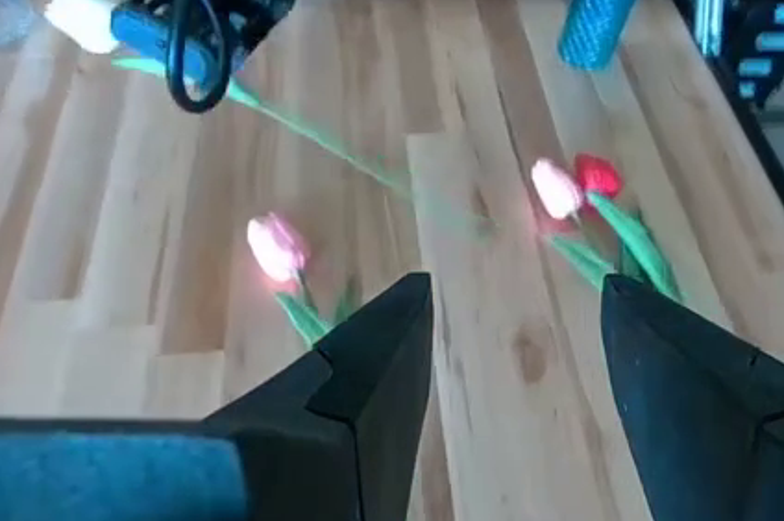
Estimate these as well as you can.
Query: from the fingertips, is the leaf at (x=627, y=226) under 0.68 metres away
True or false?
Result: True.
Query: Horizontally speaking, is the pink tulip at (x=563, y=196) right of the tool tip? True or false?
Result: True.
Query: Along the tool's pointing axis, how far past the tip is the pink tulip at (x=563, y=196)?
Result: 0.331 metres.
